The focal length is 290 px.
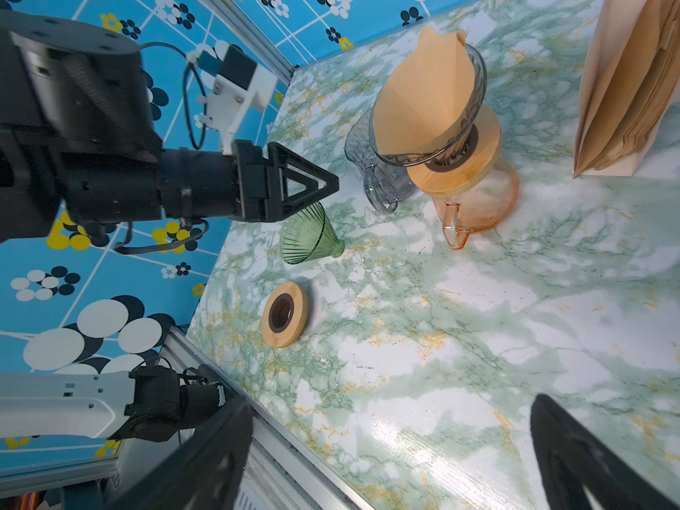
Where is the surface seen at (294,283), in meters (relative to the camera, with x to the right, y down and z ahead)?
(-0.069, 0.044, 0.492)

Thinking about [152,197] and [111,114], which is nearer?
[111,114]

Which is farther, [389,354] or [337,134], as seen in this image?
[337,134]

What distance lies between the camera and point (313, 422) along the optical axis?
413mm

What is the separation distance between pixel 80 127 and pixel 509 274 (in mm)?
368

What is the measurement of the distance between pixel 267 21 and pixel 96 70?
730 mm

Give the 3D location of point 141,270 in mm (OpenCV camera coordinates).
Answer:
(-444, 33, 746)

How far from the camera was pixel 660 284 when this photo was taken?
0.20m

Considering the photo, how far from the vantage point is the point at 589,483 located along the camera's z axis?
0.06 meters

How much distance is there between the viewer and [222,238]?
85.1cm

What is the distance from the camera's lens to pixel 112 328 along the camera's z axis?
0.73 m

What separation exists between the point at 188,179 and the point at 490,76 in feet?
1.34

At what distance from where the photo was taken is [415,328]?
0.35 metres

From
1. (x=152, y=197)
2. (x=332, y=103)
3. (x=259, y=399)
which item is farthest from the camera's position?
(x=332, y=103)

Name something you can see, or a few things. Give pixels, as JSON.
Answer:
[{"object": "wooden ring", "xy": [457, 177]}, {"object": "orange jug", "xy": [488, 207]}, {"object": "clear glass dripper", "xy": [453, 150]}]

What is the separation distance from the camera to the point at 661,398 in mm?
184

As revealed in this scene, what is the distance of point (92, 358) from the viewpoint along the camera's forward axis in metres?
0.72

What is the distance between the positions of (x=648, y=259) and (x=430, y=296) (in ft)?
0.70
